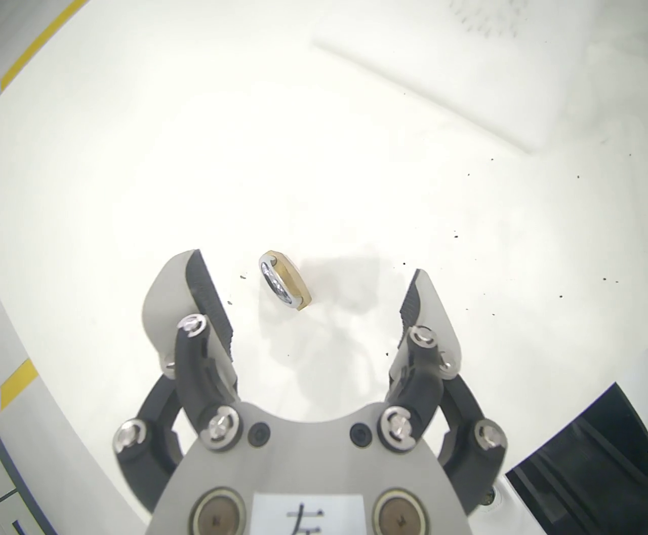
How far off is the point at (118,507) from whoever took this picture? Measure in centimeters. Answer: 21.4 centimeters
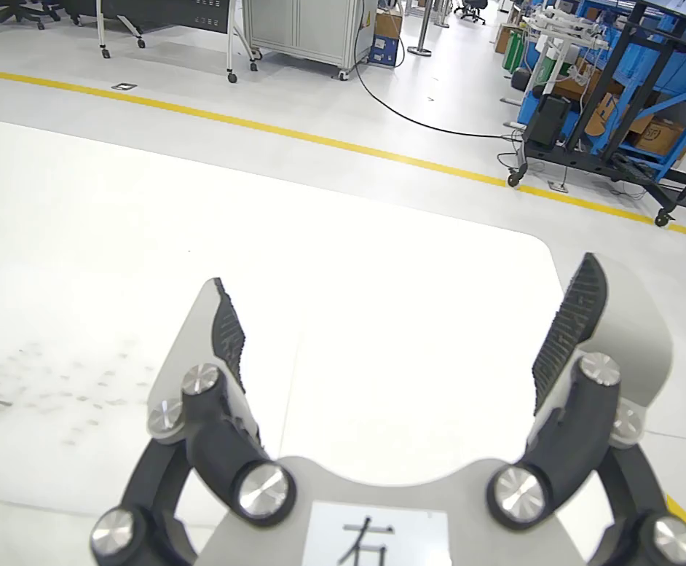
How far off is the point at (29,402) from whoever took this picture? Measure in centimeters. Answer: 28.1 centimeters
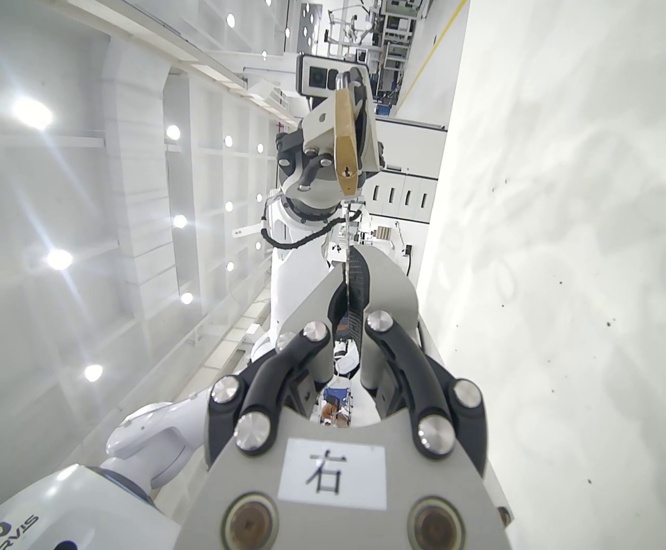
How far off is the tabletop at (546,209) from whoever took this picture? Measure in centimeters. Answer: 19.7 centimeters
